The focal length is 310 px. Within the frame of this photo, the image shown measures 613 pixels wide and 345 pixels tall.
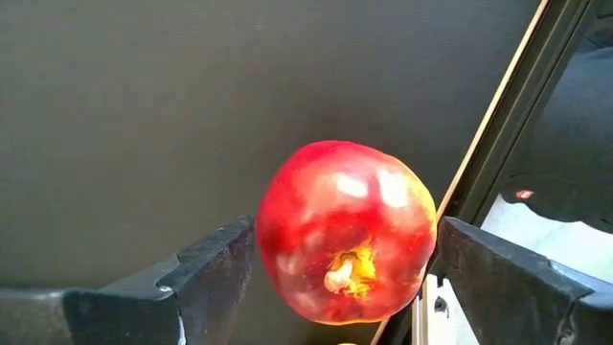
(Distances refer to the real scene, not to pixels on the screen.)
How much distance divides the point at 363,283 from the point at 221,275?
4.4cm

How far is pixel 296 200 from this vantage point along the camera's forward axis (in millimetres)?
97

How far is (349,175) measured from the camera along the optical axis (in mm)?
96

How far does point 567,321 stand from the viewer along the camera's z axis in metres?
0.06

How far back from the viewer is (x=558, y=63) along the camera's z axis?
177mm

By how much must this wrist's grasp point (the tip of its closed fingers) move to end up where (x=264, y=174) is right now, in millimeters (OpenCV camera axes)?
(-37, -20, 75)

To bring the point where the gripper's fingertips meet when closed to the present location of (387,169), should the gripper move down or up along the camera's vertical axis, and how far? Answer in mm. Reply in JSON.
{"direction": "up", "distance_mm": 21}

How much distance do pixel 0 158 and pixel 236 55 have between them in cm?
14.2

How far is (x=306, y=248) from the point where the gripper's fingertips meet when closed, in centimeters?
1.9

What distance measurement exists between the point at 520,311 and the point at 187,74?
0.17 m

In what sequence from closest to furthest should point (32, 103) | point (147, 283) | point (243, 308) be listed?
point (147, 283)
point (32, 103)
point (243, 308)

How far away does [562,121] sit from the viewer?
31.2 centimetres

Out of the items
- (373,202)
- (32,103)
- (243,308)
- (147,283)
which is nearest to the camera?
(147,283)

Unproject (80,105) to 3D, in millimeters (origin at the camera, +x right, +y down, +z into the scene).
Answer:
(-123, -38, 165)

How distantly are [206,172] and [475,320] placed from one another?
5.89 inches

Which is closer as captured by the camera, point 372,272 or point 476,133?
point 372,272

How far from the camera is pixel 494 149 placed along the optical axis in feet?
0.62

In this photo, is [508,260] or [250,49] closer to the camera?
[508,260]

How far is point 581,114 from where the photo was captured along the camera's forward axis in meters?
0.31

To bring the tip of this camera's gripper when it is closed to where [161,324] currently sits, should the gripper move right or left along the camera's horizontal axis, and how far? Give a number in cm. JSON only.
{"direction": "left", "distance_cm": 3.8}

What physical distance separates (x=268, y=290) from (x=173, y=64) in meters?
0.15

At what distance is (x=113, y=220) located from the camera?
185 mm

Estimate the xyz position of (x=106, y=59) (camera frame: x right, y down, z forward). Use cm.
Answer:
(-10.6, -6.0, 16.0)

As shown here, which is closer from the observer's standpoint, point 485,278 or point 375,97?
point 485,278

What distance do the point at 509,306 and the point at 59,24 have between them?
0.712 ft

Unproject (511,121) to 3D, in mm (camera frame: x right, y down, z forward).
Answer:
(122, -33, 185)

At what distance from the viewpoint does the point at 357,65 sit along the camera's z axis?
17.2cm
